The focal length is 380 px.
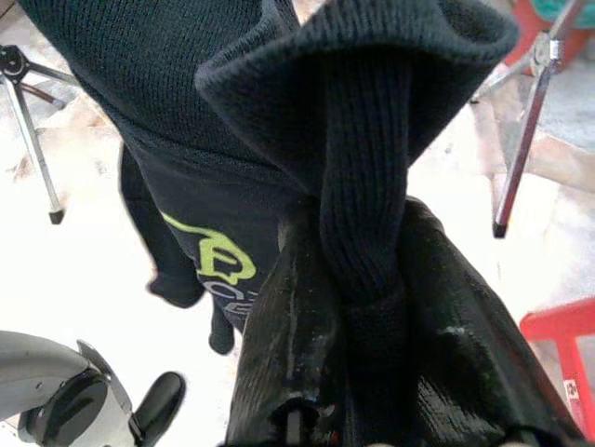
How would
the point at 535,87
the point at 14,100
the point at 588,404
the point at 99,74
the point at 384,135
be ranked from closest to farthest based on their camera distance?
1. the point at 384,135
2. the point at 99,74
3. the point at 588,404
4. the point at 535,87
5. the point at 14,100

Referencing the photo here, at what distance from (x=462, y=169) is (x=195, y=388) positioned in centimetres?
72.9

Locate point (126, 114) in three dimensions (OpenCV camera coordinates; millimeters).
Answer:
(-51, -31, 110)

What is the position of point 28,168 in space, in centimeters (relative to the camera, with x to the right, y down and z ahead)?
(-67.3, -12.8, 92.5)

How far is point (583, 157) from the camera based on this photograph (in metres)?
0.848

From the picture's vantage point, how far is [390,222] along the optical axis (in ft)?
0.204

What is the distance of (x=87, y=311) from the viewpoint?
2.489ft

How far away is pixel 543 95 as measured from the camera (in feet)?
2.183

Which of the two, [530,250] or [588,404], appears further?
[530,250]

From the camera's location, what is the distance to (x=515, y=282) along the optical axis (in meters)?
0.734

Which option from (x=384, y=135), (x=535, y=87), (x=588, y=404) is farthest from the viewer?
(x=535, y=87)

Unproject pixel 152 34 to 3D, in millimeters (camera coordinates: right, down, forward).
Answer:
(-39, -50, 100)

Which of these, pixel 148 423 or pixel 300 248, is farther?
pixel 148 423

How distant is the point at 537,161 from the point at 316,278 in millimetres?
975

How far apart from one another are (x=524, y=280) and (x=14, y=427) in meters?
0.809

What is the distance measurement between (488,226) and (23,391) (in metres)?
0.802

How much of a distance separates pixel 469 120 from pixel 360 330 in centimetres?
98.0

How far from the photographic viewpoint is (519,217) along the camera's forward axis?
2.601 ft

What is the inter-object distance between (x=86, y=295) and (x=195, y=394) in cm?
31.4

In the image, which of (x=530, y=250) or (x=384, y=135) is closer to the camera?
(x=384, y=135)

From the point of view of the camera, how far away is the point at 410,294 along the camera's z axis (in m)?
0.063

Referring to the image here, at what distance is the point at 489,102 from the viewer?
0.934 metres

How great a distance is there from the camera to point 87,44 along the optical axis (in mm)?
101
